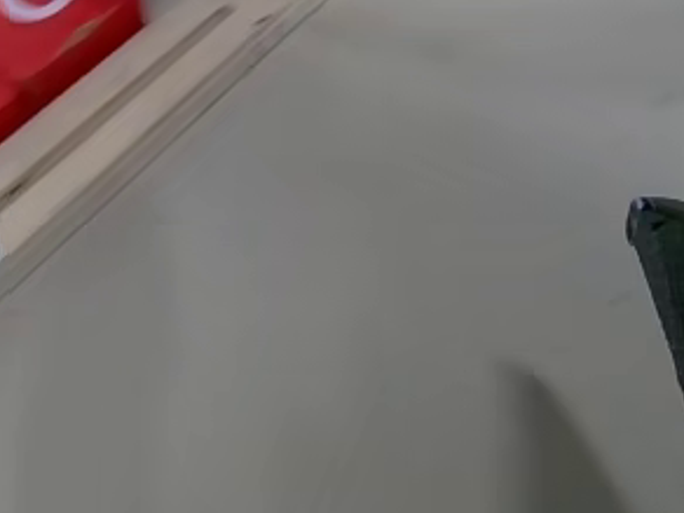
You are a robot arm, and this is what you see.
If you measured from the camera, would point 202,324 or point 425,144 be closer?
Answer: point 202,324
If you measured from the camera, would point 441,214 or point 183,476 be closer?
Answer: point 183,476
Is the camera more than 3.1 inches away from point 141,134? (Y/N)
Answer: Y.
